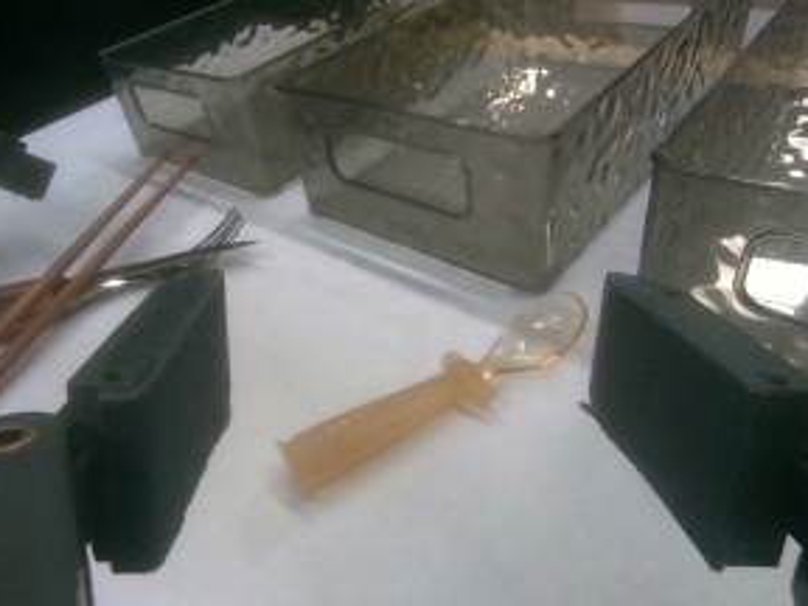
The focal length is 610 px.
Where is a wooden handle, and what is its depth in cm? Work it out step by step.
Position in the image: (349, 439)
Edges: (293, 469), (483, 372)
Size in the image = sqrt((483 - 293)^2 + (469 - 372)^2) = 213 px
True size: about 7.7 cm
Depth = focal length * true size / size in the image = 610 * 7.7 / 213 = 22.1 cm
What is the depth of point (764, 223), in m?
0.18
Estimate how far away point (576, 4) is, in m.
0.44
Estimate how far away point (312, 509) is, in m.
0.20
